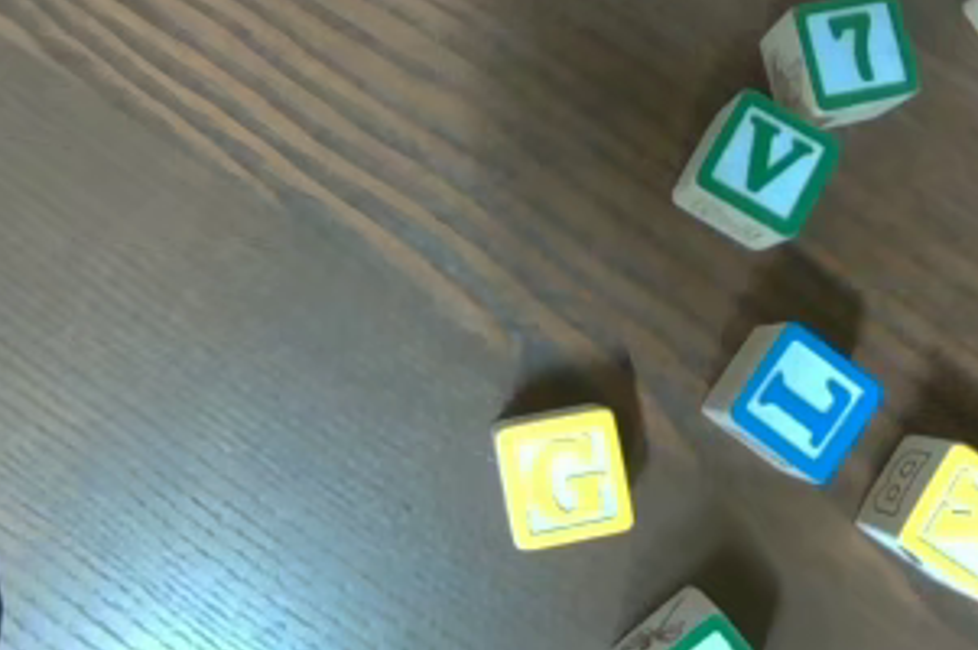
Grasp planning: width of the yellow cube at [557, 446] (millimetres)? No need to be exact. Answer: 31 millimeters
